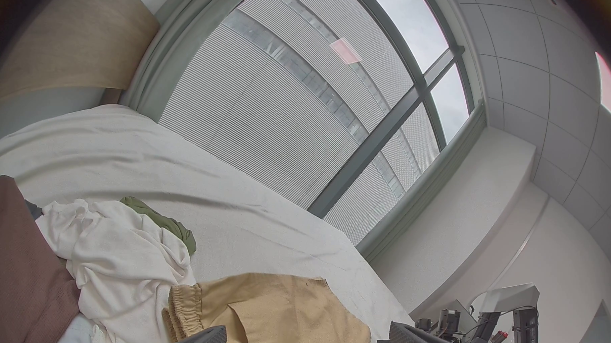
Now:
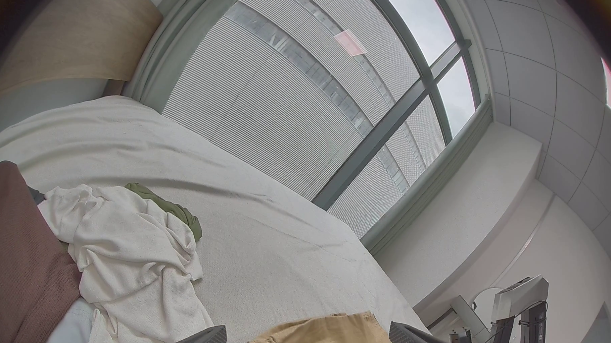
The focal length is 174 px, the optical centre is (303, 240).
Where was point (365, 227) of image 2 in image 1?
[361, 233]
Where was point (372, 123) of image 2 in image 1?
[367, 130]
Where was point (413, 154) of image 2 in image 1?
[408, 160]
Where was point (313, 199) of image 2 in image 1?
[308, 207]
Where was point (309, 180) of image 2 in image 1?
[305, 187]
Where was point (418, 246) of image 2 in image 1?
[414, 251]
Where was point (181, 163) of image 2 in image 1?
[176, 175]
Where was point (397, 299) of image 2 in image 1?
[393, 306]
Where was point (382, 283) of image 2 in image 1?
[378, 290]
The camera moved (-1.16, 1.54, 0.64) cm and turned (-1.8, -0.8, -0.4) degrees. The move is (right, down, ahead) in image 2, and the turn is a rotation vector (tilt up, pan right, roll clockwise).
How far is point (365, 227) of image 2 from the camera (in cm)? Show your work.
Same point in image 1: (361, 233)
Lens distortion: small
Corrected for the turn = (361, 233) rotated by (1.8, 0.8, 0.4) degrees = (364, 228)
Disparity in x = 364 - 365 = -1 px, too small to triangulate
Estimated depth ≈ 184.6 cm
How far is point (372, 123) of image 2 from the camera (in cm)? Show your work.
Same point in image 1: (367, 130)
Lens distortion: too large to triangulate
Estimated depth ≈ 124.0 cm
